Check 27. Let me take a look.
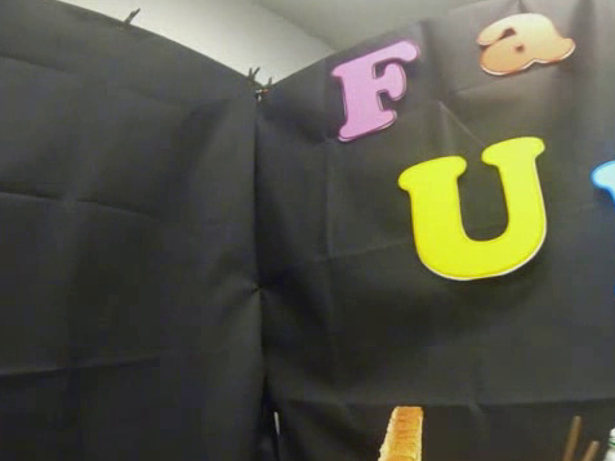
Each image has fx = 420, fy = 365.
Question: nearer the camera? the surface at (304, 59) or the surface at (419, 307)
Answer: The surface at (419, 307) is in front.

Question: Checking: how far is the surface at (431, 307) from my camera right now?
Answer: The camera is 0.821 m from the surface at (431, 307).

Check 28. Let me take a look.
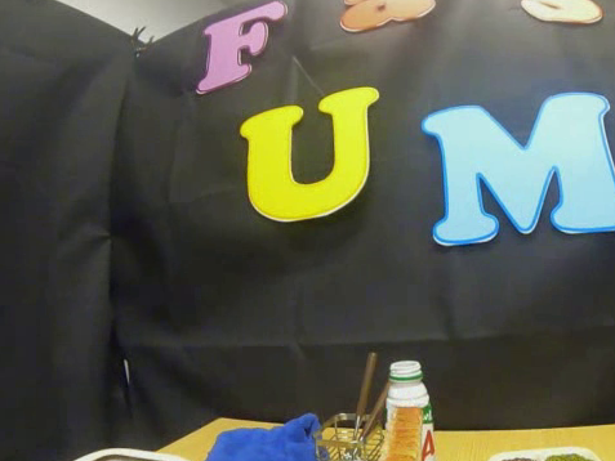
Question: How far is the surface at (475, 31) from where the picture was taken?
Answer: About 0.779 m.

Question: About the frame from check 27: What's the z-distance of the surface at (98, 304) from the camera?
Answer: Somewhere near 0.819 m.

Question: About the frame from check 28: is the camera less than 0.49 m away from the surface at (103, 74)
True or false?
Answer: false

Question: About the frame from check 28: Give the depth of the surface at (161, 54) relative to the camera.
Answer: 1.228 m from the camera.

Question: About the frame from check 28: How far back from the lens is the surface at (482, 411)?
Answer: Close to 0.627 m.

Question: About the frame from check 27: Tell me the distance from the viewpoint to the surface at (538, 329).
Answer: Around 0.660 m.

